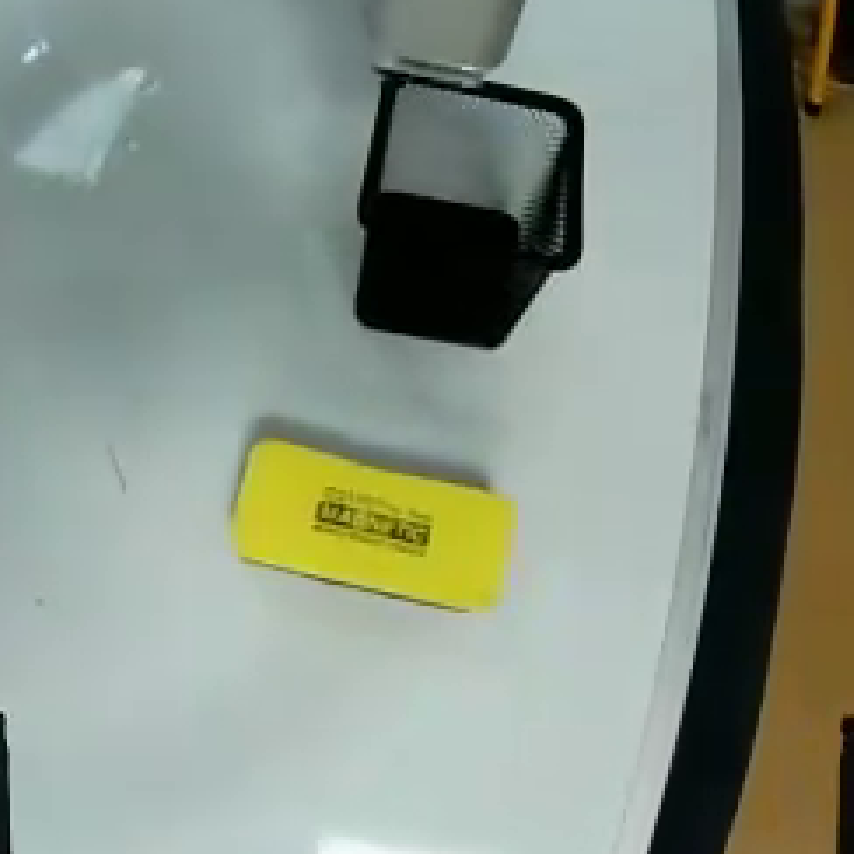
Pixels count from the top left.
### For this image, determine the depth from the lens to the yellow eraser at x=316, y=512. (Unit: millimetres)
The yellow eraser at x=316, y=512 sits about 285 mm away.

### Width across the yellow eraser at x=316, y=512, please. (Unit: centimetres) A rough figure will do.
5 cm, roughly.

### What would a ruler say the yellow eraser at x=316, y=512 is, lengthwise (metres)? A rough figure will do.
I'd guess 0.11 m.

